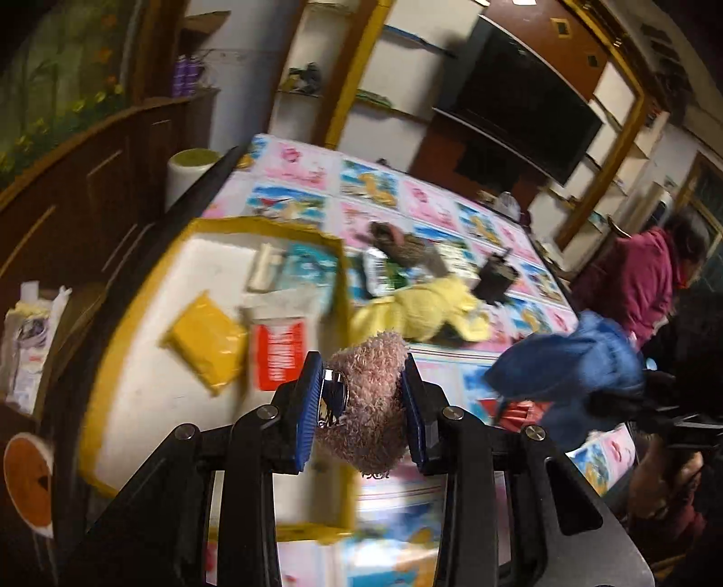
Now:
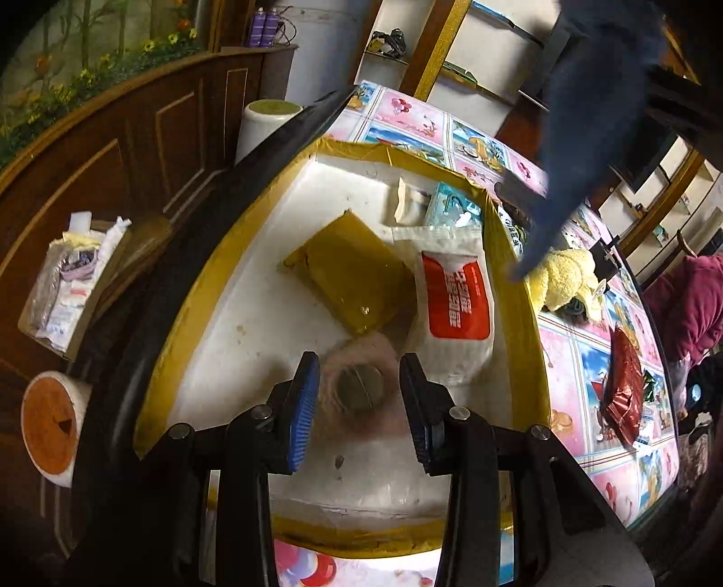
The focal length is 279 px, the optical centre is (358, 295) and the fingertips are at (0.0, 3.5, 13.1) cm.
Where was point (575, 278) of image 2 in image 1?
[435, 309]
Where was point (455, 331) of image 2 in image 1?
[276, 384]
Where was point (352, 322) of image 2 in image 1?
[210, 381]
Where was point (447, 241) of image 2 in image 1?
[288, 303]
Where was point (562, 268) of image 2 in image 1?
[417, 303]
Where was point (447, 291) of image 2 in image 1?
[271, 353]
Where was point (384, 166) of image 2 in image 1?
[249, 235]
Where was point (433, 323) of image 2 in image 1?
[260, 379]
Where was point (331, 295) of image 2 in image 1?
[195, 362]
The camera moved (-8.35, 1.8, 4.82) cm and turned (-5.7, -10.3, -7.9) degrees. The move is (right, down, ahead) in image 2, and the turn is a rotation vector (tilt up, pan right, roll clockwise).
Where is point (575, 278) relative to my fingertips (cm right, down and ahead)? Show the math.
Match in image 1: (435, 309)
Lens distortion: too large to triangulate
Estimated depth ≈ 20.9 cm
Right of the camera ≈ 21.0 cm
Down from the camera ≈ -1.6 cm
Offset = (right, down, depth) - fingertips = (21.0, -1.6, 20.9) - (0.0, 3.5, 13.1) = (21.0, -5.1, 7.8) cm
Between the fingers? no
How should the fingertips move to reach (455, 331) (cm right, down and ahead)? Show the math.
Match in image 1: (276, 384)
Lens distortion: too large to triangulate
Estimated depth ≈ 14.6 cm
Right of the camera ≈ 5.3 cm
Down from the camera ≈ 2.0 cm
Offset = (right, down, depth) - fingertips = (5.3, 2.0, 14.6) - (0.0, 3.5, 13.1) = (5.3, -1.5, 1.5) cm
Between the fingers? no
